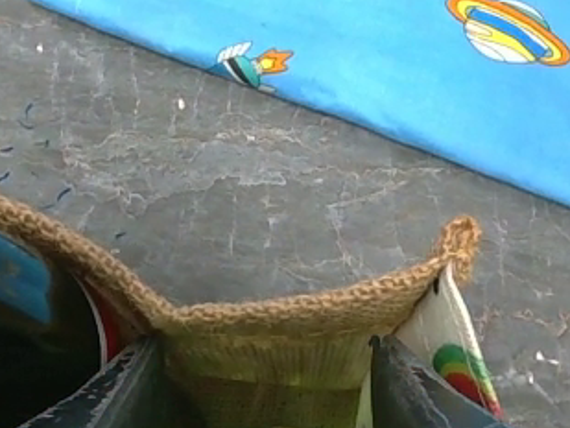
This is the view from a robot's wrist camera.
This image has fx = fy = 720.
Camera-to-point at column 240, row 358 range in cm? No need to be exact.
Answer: The camera sees the point at column 240, row 358 at a depth of 15 cm.
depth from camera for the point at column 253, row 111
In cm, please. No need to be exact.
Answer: In this image, the depth of the point at column 253, row 111 is roughly 33 cm.
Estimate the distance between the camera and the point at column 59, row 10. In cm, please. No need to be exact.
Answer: Along the camera's viewing axis, the point at column 59, row 10 is 34 cm out.
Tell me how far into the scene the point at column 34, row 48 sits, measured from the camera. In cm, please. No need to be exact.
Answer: Looking through the camera, the point at column 34, row 48 is about 34 cm away.
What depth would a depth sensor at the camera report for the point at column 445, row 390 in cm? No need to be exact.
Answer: Looking through the camera, the point at column 445, row 390 is about 11 cm away.
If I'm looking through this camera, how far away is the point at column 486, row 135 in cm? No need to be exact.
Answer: From the lens, the point at column 486, row 135 is about 31 cm away.
